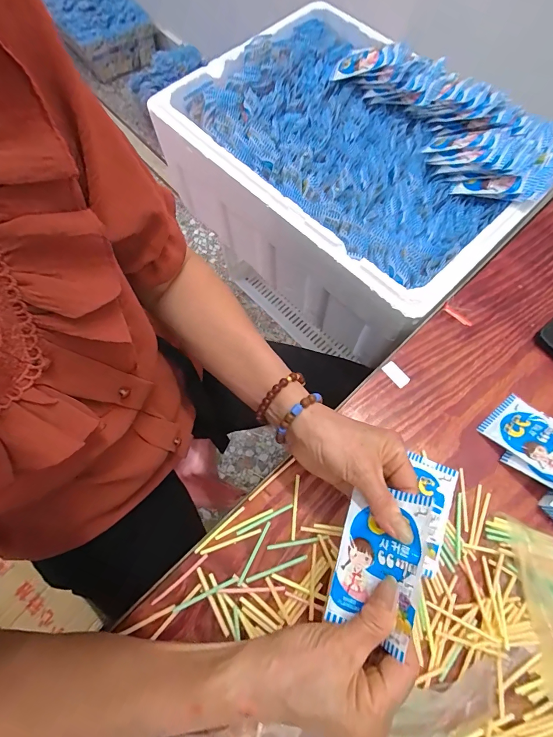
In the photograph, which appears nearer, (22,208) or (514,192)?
(22,208)

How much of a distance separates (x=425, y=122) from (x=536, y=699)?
0.755 metres

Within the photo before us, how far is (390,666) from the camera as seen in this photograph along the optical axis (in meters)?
0.225

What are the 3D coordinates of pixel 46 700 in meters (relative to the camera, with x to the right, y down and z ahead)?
(-0.148, 0.215, 0.234)

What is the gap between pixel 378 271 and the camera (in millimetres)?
453

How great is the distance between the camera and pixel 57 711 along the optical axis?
233 mm

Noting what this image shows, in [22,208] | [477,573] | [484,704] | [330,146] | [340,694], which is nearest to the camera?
[22,208]

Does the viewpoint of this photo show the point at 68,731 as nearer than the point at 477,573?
Yes

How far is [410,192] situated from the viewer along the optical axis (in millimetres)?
548

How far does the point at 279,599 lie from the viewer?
0.331m

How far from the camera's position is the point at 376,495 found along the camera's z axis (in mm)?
270

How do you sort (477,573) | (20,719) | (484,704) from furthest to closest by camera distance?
(477,573)
(484,704)
(20,719)

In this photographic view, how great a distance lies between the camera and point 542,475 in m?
0.348

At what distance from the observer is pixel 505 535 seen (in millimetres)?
343

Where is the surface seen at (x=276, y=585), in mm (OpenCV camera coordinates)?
(0, 205, 335)

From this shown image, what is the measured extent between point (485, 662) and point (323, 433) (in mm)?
246

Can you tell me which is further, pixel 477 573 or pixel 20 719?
pixel 477 573

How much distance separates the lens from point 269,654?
23.0cm

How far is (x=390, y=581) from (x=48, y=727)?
240 millimetres

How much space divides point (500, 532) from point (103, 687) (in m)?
0.356

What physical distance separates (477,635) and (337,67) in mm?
838

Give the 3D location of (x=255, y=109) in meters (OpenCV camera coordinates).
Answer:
(-0.036, -0.454, 0.606)

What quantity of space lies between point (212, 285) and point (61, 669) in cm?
32.1
